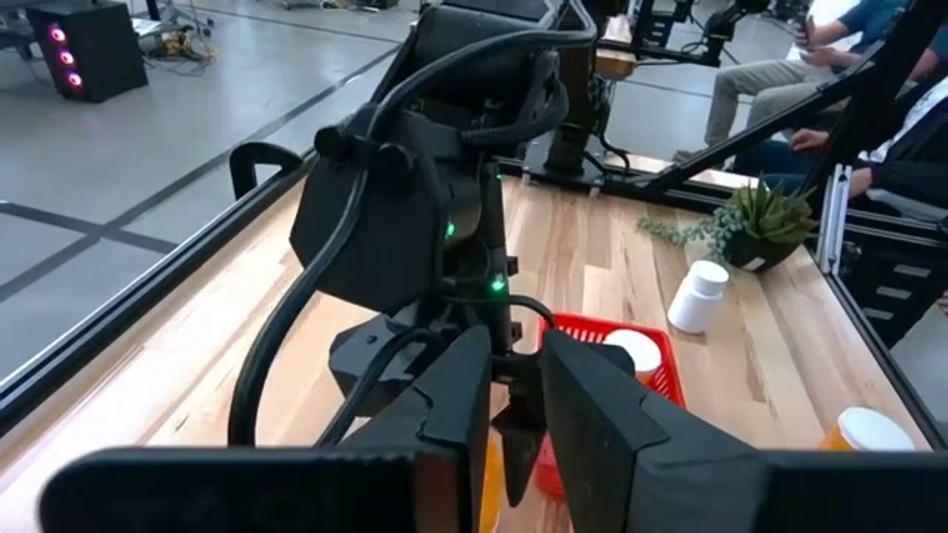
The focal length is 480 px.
Which way and how far, on each of its three axes, should the hand travel to reach the white cap at (874,434)?
27.8 cm right, 17.4 cm down and 18.8 cm forward from the fingertips.
